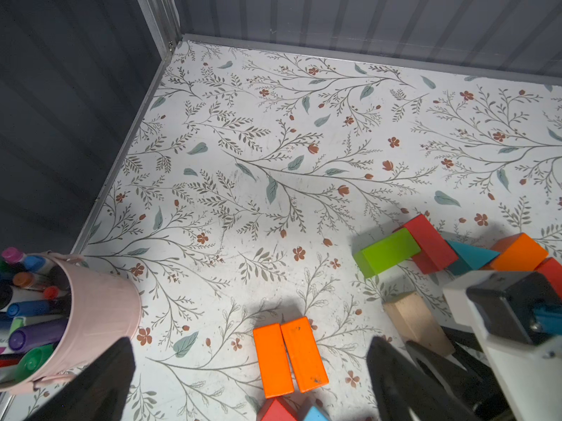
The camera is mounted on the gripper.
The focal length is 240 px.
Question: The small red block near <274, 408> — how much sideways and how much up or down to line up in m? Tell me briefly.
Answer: Go 0.024 meters right and 0.168 meters down.

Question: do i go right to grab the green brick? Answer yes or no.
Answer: Yes

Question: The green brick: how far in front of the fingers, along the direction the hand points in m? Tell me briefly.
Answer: Close to 0.163 meters.

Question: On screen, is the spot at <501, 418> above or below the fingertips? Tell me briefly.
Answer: In the photo, the spot at <501, 418> is below the fingertips.

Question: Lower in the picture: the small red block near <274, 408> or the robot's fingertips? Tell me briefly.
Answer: In the picture, the small red block near <274, 408> appears lower than the robot's fingertips.

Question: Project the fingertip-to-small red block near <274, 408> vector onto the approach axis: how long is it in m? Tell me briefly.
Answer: Looks like 0.061 meters.

